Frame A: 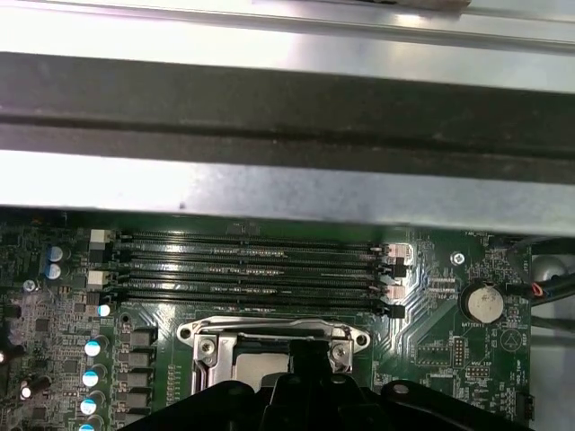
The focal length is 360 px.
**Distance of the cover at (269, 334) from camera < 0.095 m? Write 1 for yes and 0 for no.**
0

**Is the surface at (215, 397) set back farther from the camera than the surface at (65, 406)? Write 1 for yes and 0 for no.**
0

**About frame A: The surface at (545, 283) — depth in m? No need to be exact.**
Roughly 0.21 m.

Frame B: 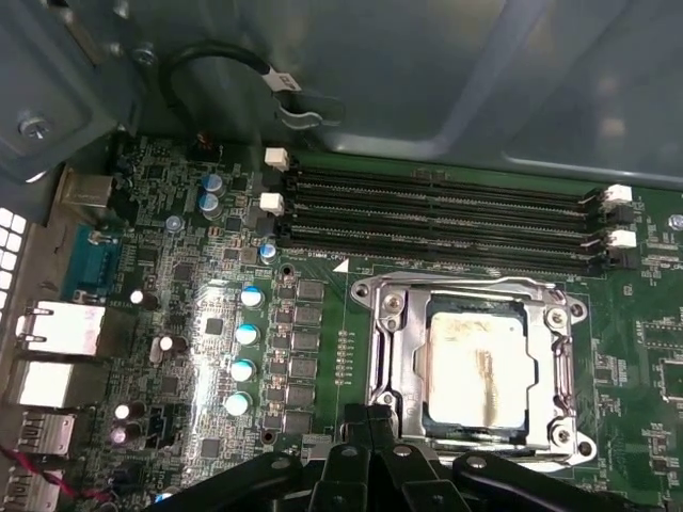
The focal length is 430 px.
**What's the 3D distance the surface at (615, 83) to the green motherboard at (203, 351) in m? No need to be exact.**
Roughly 0.18 m.

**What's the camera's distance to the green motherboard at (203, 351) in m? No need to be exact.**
Roughly 0.17 m.

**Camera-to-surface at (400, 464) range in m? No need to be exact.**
Roughly 0.11 m.

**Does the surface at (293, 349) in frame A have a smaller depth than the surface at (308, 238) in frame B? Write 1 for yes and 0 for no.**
1

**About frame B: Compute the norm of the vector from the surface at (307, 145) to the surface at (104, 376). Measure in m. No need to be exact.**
Roughly 0.13 m.

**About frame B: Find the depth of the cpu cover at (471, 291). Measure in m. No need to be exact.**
Roughly 0.18 m.

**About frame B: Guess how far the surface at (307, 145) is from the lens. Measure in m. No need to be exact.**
Roughly 0.19 m.

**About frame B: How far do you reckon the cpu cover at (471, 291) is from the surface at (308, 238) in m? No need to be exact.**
Roughly 0.07 m.

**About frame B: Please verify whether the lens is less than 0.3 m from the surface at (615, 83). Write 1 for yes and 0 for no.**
1

